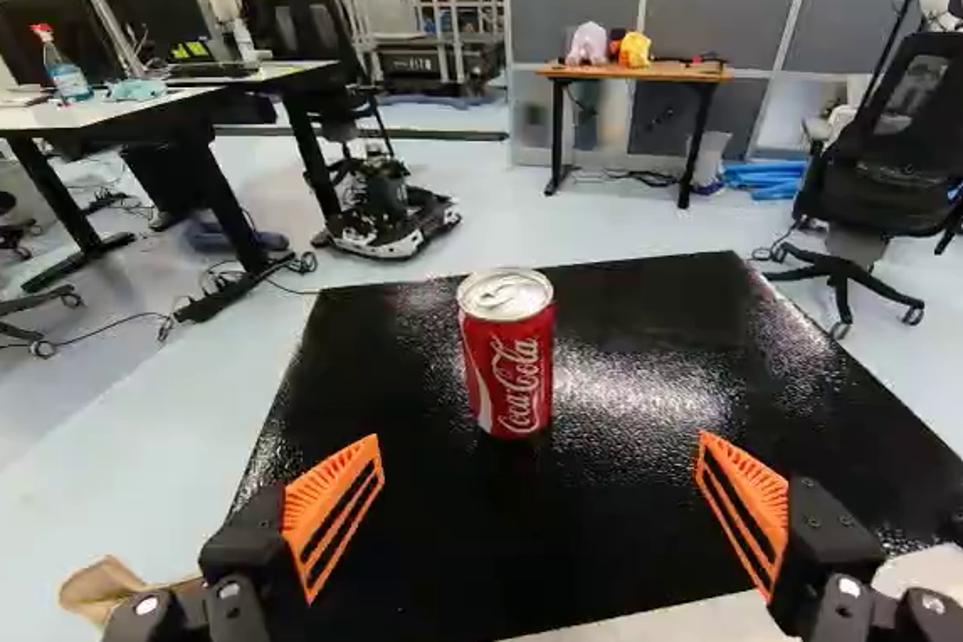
Input: Does the red soda can measure wider than 10 cm across?
Output: No
Input: Can u tell how long the red soda can is
No need to be exact.
Output: Around 11 cm
Input: From this vantage point, how far off is the red soda can? No need to be exact.
Output: Around 24 cm
